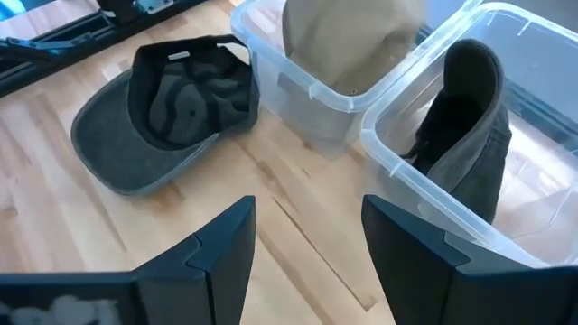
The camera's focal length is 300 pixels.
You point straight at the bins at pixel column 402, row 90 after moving 95 millimetres to the right and 24 millimetres up.
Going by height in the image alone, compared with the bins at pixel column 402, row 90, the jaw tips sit lower.
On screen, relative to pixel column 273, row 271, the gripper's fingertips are higher.
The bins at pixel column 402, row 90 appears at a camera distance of 269 millimetres.
